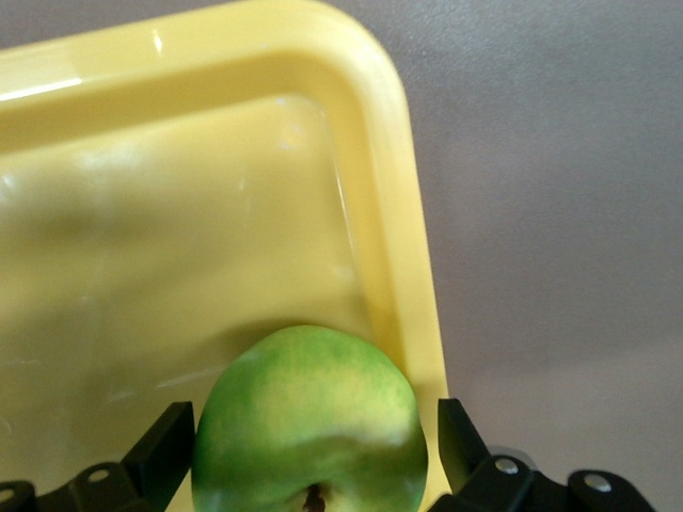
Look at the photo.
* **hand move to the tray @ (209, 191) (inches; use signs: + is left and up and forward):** (+1.5, +3.3, -0.2)
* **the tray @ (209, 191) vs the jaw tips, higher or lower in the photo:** higher
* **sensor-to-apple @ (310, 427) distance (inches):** 4.5
